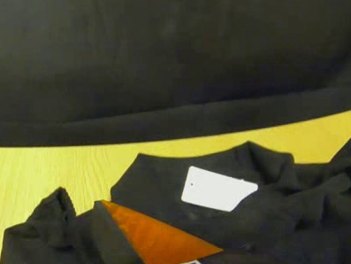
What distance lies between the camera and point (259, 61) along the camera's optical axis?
486mm

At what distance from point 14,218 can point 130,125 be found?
0.25 m

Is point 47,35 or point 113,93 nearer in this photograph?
point 47,35

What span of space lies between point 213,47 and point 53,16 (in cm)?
24.5

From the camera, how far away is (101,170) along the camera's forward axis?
306 mm

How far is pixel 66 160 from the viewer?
30.8 centimetres

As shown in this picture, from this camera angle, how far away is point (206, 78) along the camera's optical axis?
0.45 meters

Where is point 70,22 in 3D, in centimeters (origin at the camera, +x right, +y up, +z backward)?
(-11.9, 15.1, -29.7)

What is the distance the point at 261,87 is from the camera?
525mm

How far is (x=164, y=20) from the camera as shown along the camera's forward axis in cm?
35.6

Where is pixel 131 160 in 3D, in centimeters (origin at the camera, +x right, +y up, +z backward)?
(-5.1, -3.7, -33.3)

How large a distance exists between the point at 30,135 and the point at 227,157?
27.9 cm

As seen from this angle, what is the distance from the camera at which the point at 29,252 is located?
0.636ft

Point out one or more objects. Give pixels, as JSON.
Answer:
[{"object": "black garment", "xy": [275, 217]}]

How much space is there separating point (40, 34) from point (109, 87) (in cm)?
12.6

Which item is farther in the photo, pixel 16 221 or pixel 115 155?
pixel 115 155

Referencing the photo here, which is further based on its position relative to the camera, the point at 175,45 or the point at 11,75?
the point at 175,45

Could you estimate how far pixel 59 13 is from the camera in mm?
285
